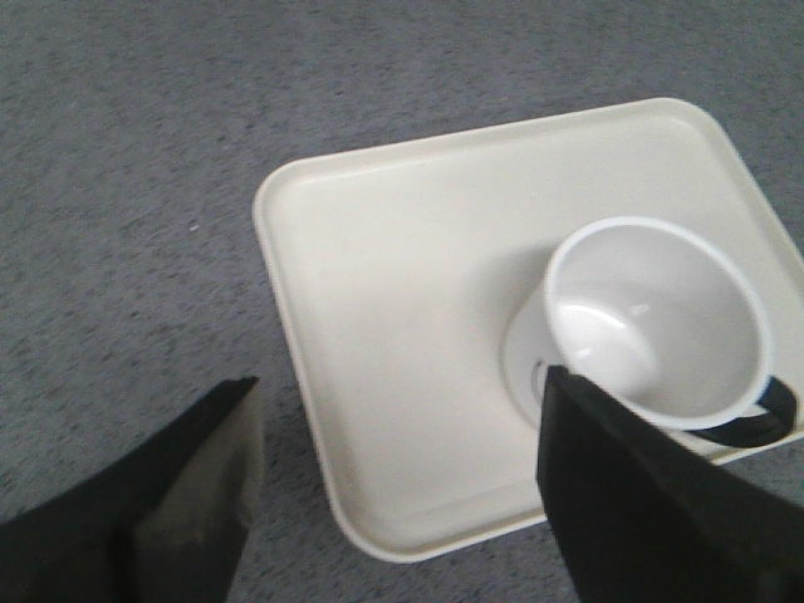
- How far must the arm move sideways so the gripper is aligned with the mug near (641, 307) in centimetres?
- 12.6 cm right
- If the hand keeps moving straight where it points, how far until the fingertips are level with the mug near (641, 307) in centimetres?
- About 19.6 cm
